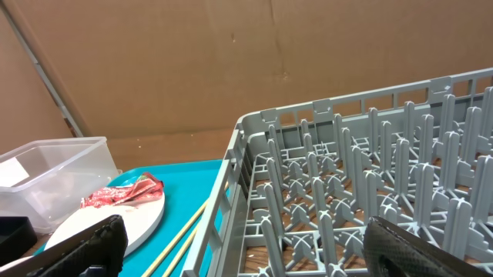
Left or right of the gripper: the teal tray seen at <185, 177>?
left
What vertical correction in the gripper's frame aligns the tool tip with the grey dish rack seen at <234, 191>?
down: 127 mm
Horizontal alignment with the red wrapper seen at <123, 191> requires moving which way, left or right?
left
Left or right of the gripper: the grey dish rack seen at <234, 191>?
left
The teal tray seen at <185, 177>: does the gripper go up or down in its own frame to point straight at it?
down
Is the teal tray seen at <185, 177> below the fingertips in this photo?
no
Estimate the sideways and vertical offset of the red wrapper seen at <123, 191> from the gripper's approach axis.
left: 215 mm; down: 199 mm
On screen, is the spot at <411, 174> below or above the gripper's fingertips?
above
